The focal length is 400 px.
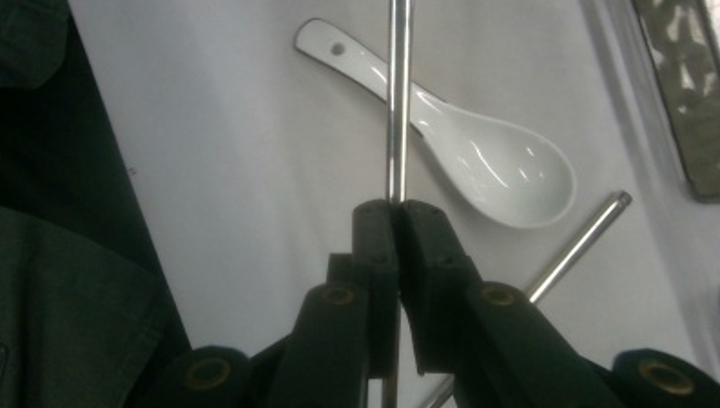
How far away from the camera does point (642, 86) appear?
0.624 ft

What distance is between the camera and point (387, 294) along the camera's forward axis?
0.072m

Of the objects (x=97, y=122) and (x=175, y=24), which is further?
(x=97, y=122)

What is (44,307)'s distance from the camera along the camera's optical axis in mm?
199

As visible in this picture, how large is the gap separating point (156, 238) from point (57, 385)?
10.8 cm

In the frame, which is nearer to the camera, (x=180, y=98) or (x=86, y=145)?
(x=180, y=98)

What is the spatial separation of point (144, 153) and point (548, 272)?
188 mm

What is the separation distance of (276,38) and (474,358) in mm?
154

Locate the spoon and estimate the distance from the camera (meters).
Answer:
(494,165), 0.169 meters

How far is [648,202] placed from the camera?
19.1 cm

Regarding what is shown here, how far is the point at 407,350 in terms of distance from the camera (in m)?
0.178

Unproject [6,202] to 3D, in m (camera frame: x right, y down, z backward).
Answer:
(-0.180, -0.001, -0.199)

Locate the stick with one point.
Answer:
[398,97]

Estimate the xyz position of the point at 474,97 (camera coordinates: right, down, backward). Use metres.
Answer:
(0.052, -0.049, -0.181)

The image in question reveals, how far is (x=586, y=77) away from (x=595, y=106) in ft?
0.048

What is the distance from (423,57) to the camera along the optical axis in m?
0.178

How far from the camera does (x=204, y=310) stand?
0.166 meters

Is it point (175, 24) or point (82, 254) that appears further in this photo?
point (82, 254)

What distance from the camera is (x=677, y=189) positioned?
0.632 feet

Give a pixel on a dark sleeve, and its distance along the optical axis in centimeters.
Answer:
(49, 287), 20.1 centimeters

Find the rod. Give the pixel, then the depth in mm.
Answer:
[579,240], 187 mm
